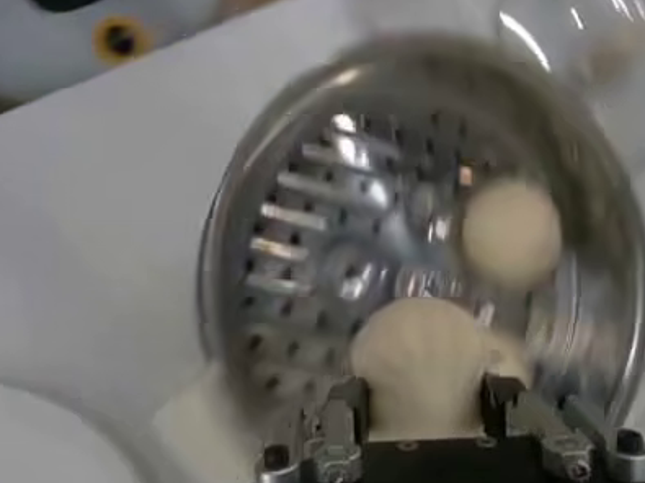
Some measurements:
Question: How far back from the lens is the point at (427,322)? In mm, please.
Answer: It's 229 mm away.

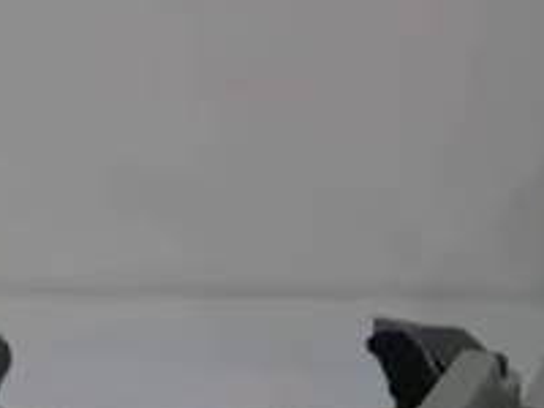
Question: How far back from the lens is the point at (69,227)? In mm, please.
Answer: It's 609 mm away.

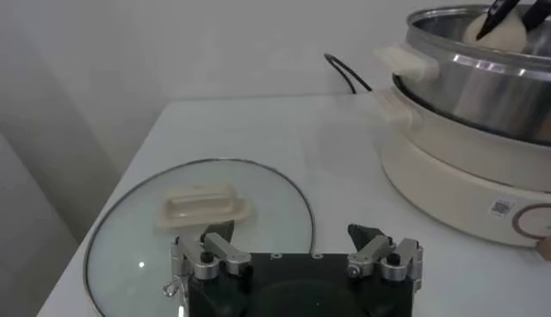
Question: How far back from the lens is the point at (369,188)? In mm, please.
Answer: It's 438 mm away.

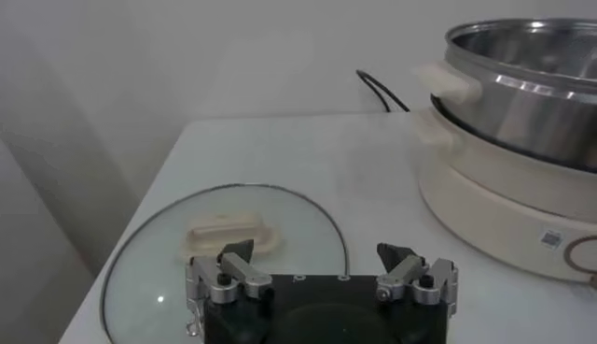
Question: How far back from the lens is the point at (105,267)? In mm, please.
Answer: It's 357 mm away.

